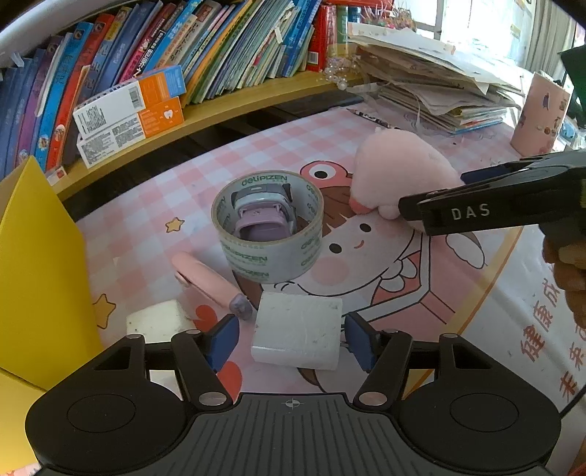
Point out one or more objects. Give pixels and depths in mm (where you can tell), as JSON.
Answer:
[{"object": "white foam block", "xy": [299, 335], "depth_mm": 151}, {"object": "yellow container", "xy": [40, 271]}, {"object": "pink pen-like case", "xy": [207, 282], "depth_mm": 178}, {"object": "purple watch", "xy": [262, 215], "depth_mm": 173}]

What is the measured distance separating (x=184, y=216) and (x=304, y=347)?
0.595 feet

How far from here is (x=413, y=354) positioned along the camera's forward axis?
8.8cm

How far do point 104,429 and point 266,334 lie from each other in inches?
4.49

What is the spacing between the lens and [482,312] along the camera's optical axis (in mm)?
178

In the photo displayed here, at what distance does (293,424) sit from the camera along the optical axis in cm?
5.2

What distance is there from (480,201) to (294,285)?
139mm

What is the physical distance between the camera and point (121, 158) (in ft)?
0.91

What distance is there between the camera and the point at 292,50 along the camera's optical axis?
385 mm

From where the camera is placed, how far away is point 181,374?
0.07 meters

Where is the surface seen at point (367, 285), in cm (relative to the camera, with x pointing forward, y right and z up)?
(20.0, 5.5, -2.5)

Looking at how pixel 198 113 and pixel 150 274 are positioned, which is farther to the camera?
pixel 198 113

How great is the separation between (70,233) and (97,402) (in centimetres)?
23.9

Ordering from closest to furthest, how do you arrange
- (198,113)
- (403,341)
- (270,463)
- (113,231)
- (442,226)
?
(270,463) → (403,341) → (442,226) → (113,231) → (198,113)

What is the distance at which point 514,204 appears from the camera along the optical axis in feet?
0.30

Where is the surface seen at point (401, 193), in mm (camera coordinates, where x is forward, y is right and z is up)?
(207, 87, 48)

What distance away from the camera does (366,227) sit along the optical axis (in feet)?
0.78

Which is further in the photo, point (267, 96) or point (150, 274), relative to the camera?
point (267, 96)
